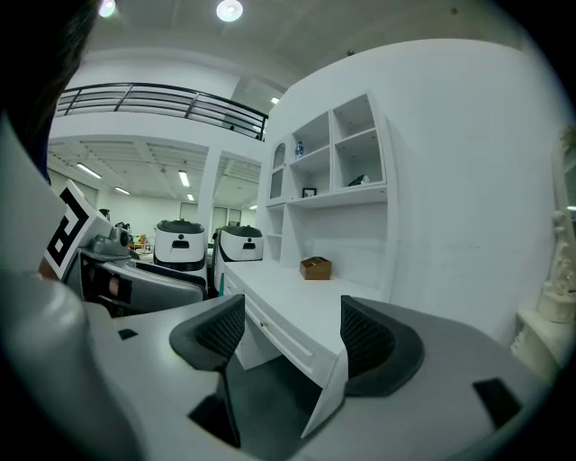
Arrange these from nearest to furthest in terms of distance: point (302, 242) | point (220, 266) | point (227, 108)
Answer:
point (302, 242) < point (220, 266) < point (227, 108)

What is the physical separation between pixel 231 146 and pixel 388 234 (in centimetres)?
254.4

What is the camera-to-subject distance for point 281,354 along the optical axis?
35.03 inches

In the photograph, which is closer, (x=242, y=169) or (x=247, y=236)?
(x=247, y=236)

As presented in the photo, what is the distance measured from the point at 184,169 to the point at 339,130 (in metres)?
3.793

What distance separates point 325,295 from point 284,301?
7.76 inches

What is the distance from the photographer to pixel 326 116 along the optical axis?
79.4cm

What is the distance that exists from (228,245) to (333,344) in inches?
58.25

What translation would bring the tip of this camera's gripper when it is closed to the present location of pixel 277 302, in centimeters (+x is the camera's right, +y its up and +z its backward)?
(-3.8, -23.0, -38.6)

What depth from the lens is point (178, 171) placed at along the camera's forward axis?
2490mm

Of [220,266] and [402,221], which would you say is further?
[220,266]

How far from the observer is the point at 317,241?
1113 millimetres

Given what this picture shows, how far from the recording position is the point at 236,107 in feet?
7.055

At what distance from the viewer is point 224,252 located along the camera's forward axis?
4.909 feet

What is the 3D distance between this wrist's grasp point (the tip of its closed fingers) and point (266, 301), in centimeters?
45.1

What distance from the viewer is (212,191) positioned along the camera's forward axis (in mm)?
1944

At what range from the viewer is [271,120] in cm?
222.8

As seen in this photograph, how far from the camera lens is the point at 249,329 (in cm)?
73.2

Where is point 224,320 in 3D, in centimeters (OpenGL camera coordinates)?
(-3.6, -5.1, -6.3)

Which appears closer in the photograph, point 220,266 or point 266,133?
point 220,266

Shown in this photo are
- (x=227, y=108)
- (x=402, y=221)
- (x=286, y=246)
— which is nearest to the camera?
(x=402, y=221)

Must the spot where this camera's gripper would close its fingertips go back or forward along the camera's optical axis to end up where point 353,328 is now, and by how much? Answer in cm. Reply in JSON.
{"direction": "back", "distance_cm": 3.4}

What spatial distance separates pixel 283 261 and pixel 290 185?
1.937 ft

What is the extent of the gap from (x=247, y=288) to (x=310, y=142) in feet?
4.096

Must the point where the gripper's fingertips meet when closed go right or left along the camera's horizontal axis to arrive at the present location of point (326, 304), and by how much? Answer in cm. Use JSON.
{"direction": "right", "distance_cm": 15.4}

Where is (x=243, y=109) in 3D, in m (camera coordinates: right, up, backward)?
(-0.957, 2.513, -2.225)

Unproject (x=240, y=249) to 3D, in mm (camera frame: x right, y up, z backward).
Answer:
(-565, -238, -1528)
